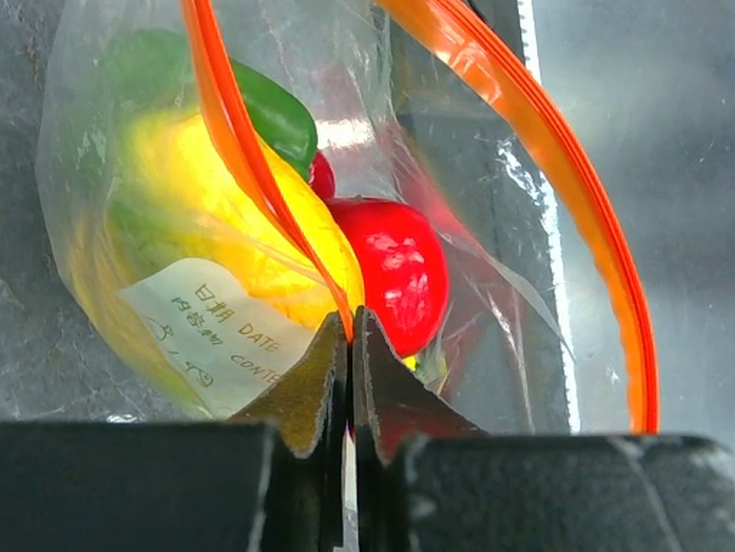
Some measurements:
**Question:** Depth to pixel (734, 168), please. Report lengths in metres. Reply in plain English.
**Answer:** The distance from the camera to pixel (734, 168) is 0.580 m.

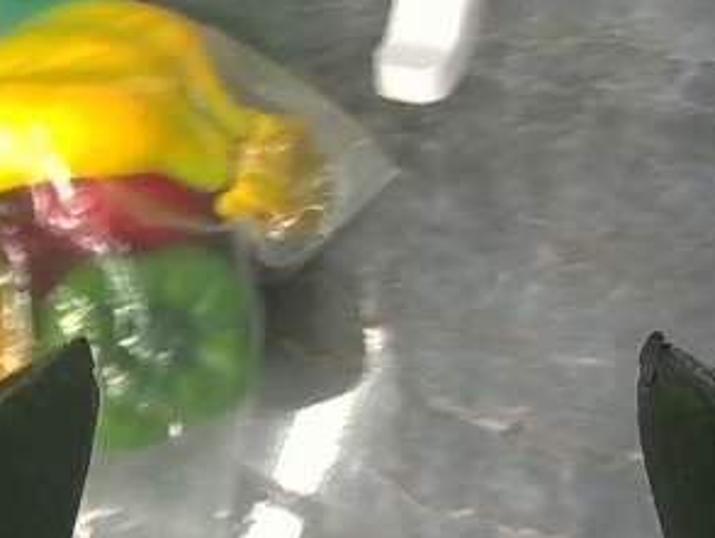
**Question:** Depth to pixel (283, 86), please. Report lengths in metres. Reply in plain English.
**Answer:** The distance from the camera to pixel (283, 86) is 0.409 m.

